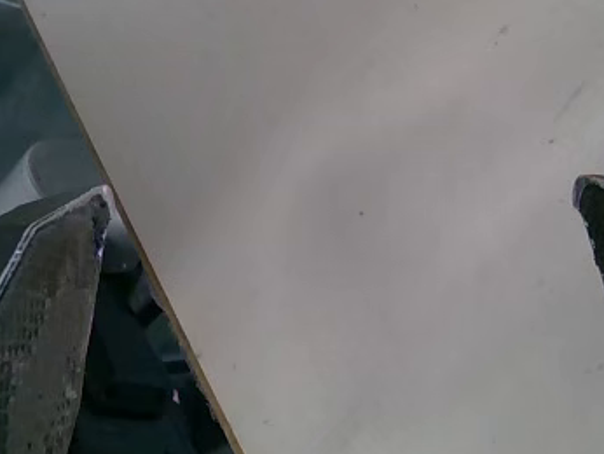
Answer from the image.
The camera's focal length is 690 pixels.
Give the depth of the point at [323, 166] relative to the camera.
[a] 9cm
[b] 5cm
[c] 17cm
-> c
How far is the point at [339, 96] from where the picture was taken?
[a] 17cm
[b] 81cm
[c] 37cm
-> a
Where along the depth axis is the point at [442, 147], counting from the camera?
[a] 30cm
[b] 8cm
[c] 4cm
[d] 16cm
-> d
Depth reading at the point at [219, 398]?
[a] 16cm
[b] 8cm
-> a
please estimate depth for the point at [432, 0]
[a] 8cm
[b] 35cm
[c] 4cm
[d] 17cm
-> d
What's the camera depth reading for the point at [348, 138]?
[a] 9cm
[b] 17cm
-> b
